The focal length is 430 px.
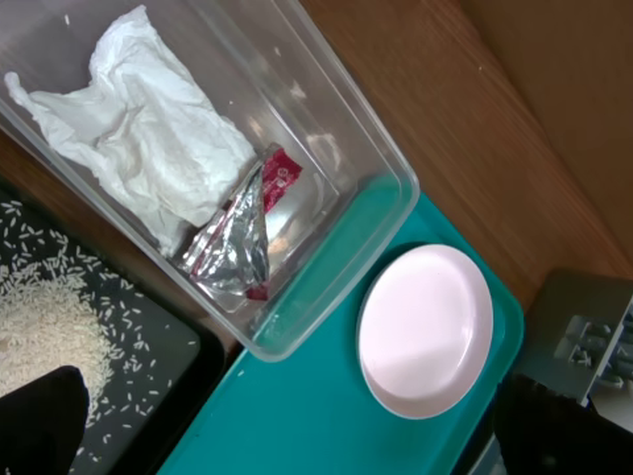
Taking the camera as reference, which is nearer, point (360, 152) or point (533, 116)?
point (360, 152)

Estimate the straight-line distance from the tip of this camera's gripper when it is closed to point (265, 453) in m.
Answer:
0.35

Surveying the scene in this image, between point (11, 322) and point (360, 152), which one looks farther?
point (360, 152)

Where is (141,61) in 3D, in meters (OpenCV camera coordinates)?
(-0.131, -0.132, 0.313)

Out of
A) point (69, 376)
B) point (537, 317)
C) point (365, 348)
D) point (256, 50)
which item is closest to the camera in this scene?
point (69, 376)

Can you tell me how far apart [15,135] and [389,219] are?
0.28 m

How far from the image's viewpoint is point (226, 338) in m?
0.37

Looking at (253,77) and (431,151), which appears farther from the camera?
(431,151)

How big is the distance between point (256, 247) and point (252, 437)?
0.601ft

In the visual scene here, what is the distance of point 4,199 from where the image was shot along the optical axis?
0.29 m

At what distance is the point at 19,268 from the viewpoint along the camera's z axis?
0.30 meters

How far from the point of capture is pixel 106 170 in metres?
0.29

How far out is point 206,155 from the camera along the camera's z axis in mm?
328

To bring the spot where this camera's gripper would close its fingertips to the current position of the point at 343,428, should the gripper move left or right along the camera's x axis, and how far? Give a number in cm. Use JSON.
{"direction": "right", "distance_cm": 3.4}

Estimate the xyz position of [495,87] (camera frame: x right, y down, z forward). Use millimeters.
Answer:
(216, -182, 530)

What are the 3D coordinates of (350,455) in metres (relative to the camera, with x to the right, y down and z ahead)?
(0.034, 0.225, 0.442)

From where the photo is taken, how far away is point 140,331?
33.9 cm

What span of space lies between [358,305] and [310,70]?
0.23 metres

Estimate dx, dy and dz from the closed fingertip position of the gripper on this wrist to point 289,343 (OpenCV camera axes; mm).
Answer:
(-12, 38, 194)

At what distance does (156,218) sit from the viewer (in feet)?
1.04

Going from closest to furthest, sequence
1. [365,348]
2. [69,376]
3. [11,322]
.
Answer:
[69,376] < [11,322] < [365,348]

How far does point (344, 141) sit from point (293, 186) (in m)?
0.06

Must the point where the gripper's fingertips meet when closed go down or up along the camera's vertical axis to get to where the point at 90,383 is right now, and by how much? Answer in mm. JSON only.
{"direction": "down", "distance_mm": 79}

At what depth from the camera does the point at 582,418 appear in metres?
0.07

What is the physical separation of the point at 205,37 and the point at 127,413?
317 mm

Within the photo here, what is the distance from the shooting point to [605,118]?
1.675ft

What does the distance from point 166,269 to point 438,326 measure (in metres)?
0.31
